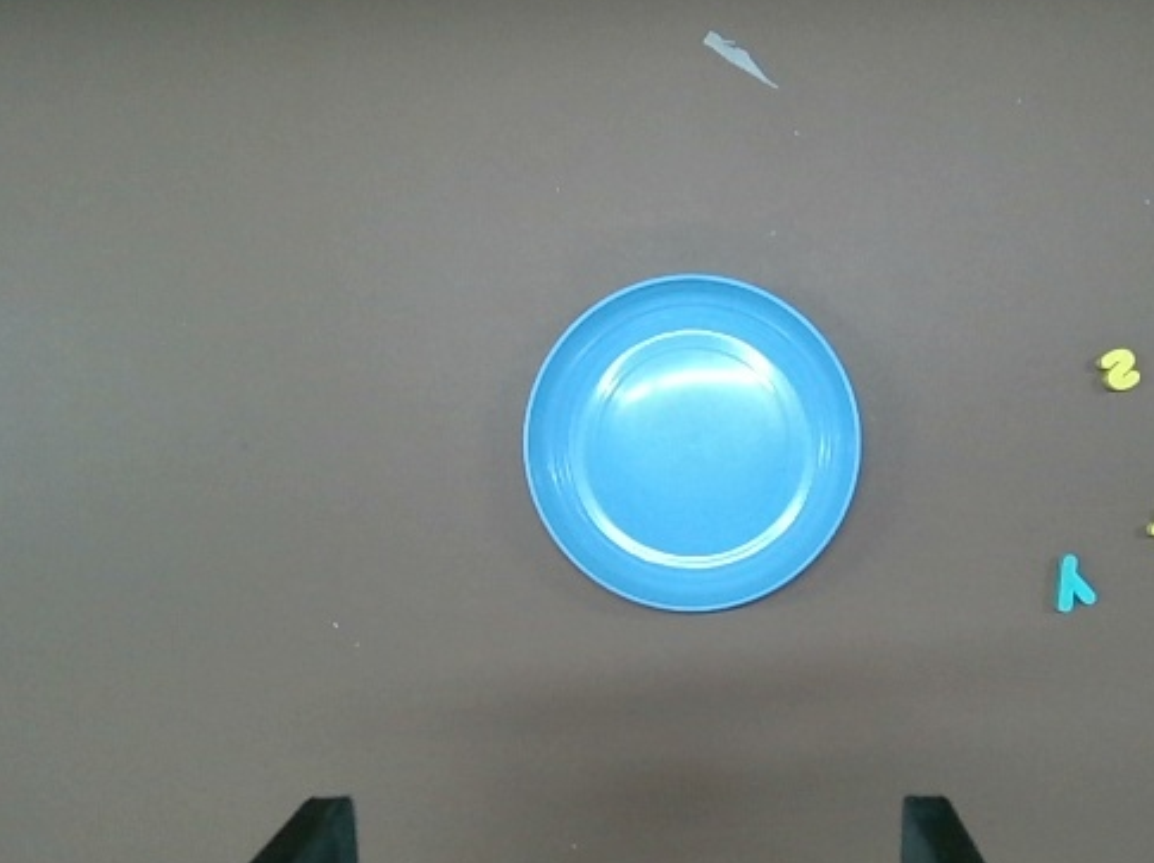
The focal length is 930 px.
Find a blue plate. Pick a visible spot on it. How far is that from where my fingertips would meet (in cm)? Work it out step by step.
Where the fingertips would meet: at (632, 817), depth ≈ 16.4 cm
Blue plate: at (691, 421), depth ≈ 55.7 cm
Forward = object depth − fingertip depth = 55.7 − 16.4 = 39.3 cm
Right of the fingertips ≈ 1.1 cm
Down from the fingertips ≈ -9.1 cm
Straight-line distance = √(forward² + right² + down²) = √(39.3² + 1.1² + (-9.1)²) = 40.4 cm
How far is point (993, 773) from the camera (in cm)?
56.1
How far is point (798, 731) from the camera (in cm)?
56.5
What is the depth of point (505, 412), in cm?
57.0
